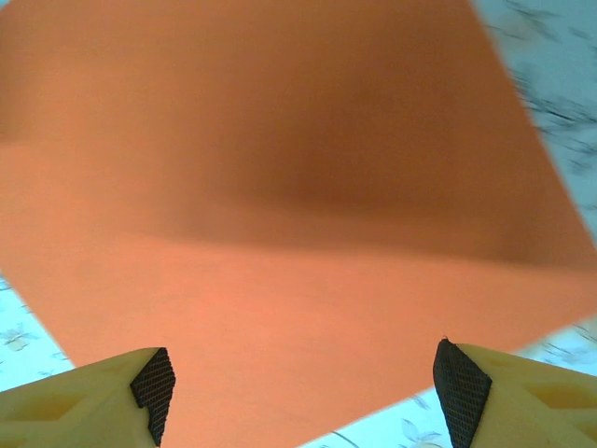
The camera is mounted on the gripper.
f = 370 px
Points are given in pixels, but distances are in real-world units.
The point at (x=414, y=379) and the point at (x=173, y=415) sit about 10.2 cm from each other.
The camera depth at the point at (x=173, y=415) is 15.4 cm.
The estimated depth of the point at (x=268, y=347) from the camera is 14.2 cm.
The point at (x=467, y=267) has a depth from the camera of 12.7 cm.
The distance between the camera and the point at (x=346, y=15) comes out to 11.3 cm.
